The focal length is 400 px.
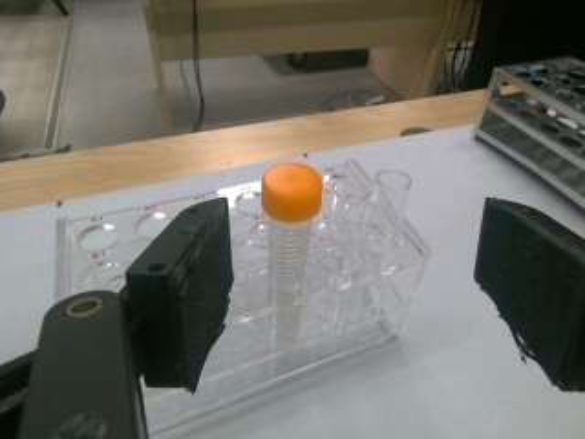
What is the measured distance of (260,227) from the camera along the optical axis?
7.50 inches

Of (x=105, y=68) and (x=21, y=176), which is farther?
(x=105, y=68)

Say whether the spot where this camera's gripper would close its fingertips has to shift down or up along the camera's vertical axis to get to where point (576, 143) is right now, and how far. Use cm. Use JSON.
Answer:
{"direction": "up", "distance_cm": 6.5}

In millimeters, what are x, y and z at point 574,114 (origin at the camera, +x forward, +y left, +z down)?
(292, -217, -81)

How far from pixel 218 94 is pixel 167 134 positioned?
48.0 cm

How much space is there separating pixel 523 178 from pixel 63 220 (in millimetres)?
354

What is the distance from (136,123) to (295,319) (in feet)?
5.68

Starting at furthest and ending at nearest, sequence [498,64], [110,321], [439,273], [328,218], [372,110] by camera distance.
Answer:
[498,64]
[372,110]
[439,273]
[328,218]
[110,321]

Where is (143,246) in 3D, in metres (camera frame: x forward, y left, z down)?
(0.180, 0.066, 0.012)

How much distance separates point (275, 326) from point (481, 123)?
314 millimetres

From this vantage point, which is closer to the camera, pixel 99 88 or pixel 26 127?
pixel 26 127

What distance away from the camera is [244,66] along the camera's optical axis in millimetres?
2218

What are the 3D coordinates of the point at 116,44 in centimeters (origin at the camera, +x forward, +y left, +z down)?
(236.8, 102.9, -102.3)

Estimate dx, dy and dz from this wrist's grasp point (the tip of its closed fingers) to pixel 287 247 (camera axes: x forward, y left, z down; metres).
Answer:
(0.038, 0.017, 0.009)

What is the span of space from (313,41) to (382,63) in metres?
0.76

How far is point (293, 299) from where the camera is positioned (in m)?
0.16

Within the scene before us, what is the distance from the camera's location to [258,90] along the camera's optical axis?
6.534 feet

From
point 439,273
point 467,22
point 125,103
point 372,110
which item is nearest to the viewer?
point 439,273

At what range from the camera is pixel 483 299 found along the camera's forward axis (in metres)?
0.25

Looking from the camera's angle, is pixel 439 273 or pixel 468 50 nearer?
pixel 439 273

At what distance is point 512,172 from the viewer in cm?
35.2

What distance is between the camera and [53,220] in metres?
0.29

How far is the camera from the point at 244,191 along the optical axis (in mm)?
210

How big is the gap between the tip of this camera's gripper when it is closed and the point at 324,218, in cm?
8.5

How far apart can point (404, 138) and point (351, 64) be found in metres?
2.10

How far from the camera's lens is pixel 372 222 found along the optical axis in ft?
0.63

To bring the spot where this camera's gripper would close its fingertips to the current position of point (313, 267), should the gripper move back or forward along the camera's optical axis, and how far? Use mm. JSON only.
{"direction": "forward", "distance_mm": 62}
